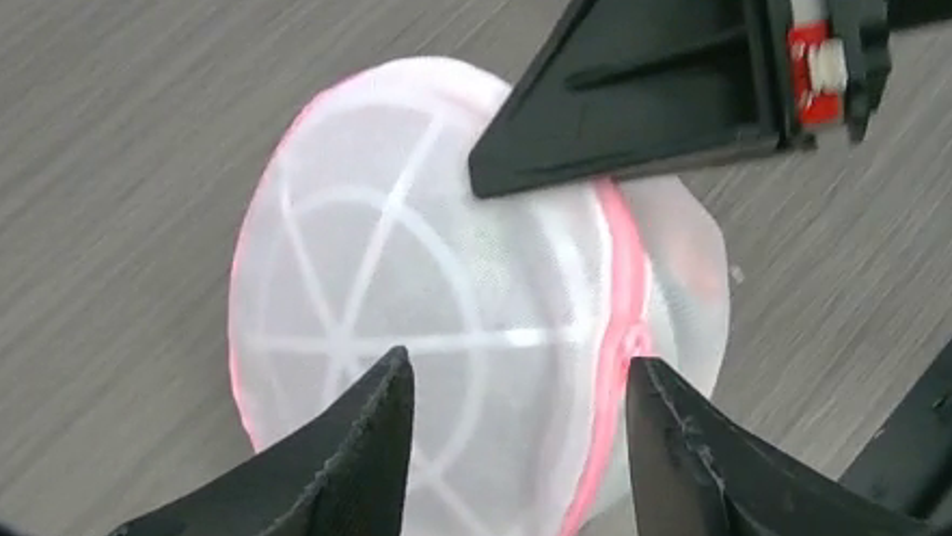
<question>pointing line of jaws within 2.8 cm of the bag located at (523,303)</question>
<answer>No</answer>
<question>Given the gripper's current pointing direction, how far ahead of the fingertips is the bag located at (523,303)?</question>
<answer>51 mm</answer>
